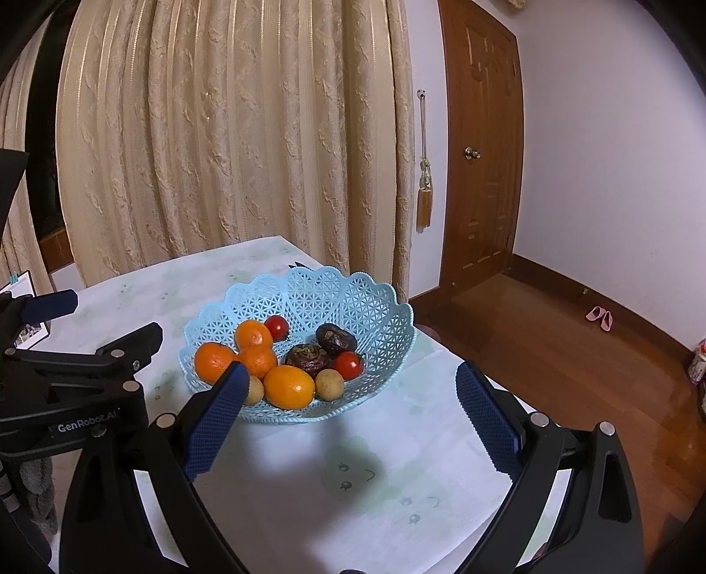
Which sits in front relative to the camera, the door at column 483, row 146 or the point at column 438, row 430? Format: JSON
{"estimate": "point at column 438, row 430"}
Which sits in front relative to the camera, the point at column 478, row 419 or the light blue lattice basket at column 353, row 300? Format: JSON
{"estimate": "point at column 478, row 419"}
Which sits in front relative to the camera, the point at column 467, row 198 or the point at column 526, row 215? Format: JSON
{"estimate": "point at column 467, row 198"}
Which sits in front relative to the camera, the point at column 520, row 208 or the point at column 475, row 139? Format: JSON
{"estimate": "point at column 475, row 139"}
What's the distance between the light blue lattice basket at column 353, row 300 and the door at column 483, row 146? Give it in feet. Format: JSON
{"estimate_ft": 5.4}
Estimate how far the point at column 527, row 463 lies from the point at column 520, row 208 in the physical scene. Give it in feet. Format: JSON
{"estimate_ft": 8.1}
